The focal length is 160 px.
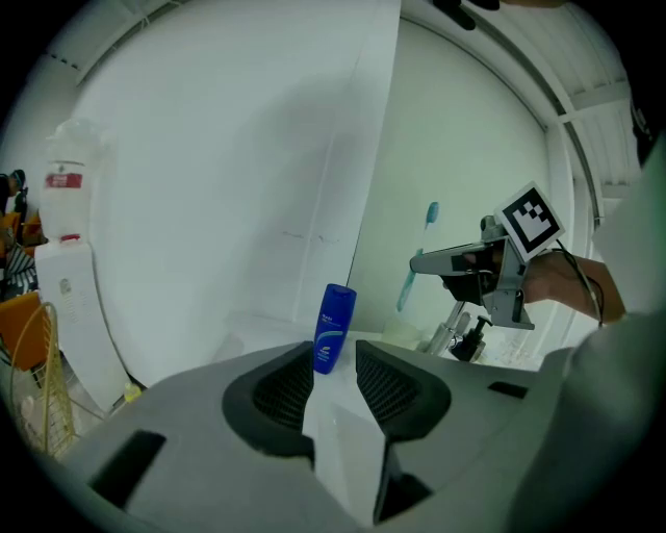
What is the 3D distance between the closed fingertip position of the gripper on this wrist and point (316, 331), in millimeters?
174

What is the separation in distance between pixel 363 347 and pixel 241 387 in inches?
2.75

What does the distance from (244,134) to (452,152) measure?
68.7 centimetres

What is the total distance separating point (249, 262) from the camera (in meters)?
0.309

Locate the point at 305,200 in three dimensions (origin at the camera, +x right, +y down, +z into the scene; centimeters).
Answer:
(-5.4, -12.6, 29.3)

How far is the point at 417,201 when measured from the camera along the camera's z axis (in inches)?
18.01

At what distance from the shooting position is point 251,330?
12.25 inches

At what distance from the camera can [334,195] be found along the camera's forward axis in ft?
0.969

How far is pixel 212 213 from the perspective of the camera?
283mm

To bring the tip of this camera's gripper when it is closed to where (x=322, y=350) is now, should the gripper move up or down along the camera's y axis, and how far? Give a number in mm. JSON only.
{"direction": "down", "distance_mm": 102}

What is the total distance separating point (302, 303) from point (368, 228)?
0.291 m

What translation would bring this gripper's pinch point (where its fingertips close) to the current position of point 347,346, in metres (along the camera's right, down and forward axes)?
(0.025, 0.134, 0.225)

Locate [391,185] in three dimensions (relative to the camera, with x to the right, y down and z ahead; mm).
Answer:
(184, -246, 443)

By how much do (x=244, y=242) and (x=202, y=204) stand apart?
13.8 cm

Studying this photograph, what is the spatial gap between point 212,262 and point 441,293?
28.52 inches

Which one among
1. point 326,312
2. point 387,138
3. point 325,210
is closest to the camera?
point 326,312

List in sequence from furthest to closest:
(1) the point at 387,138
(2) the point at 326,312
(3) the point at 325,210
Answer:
(1) the point at 387,138, (3) the point at 325,210, (2) the point at 326,312

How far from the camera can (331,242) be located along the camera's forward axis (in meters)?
0.312

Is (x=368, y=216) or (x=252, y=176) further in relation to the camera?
(x=368, y=216)

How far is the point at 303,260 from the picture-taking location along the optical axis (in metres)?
0.315

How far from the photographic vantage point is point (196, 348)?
1.111 ft

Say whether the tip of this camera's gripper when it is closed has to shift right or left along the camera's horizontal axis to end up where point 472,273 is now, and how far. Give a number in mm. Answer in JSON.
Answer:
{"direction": "right", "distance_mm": 153}

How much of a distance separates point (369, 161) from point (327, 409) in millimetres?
473

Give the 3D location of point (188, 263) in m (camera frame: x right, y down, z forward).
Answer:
(-0.344, -0.002, 0.298)

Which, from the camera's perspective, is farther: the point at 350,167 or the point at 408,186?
the point at 408,186

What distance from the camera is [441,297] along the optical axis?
0.524m

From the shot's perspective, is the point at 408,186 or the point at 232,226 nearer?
the point at 232,226
